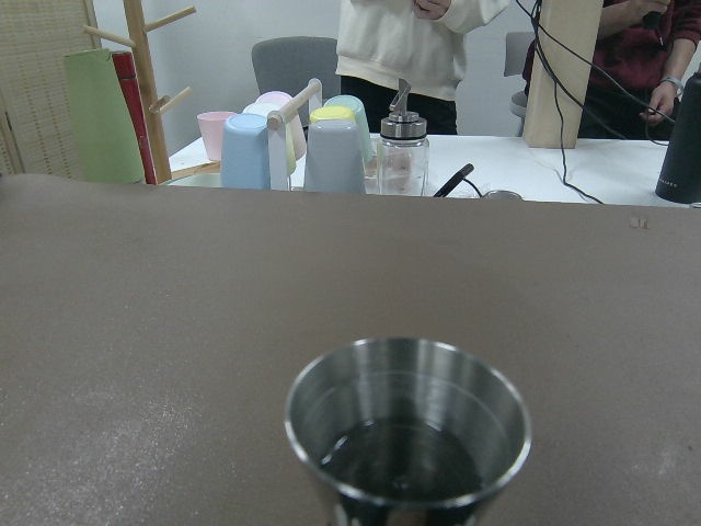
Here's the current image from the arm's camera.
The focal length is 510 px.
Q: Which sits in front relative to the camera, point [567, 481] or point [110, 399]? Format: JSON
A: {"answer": "point [567, 481]"}
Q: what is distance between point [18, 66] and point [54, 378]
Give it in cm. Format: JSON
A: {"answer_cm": 132.7}
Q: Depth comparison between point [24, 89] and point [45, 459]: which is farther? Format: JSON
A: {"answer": "point [24, 89]"}
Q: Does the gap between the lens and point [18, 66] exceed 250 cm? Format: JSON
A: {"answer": false}
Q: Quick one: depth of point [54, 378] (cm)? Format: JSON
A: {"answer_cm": 28.4}
